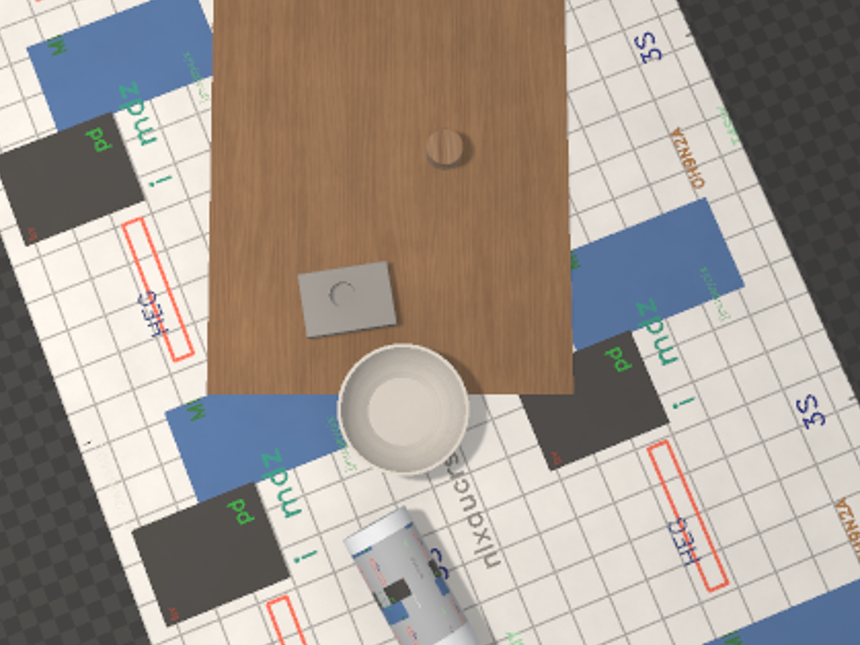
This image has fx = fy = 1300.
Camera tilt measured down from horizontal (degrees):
82
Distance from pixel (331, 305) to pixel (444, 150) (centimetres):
17.7
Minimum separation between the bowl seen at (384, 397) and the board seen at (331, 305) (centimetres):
2.7
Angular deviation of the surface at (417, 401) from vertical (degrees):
90
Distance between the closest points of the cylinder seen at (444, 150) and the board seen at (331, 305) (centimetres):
10.2
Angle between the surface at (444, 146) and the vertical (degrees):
90
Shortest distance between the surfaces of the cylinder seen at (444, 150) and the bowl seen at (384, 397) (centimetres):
17.2
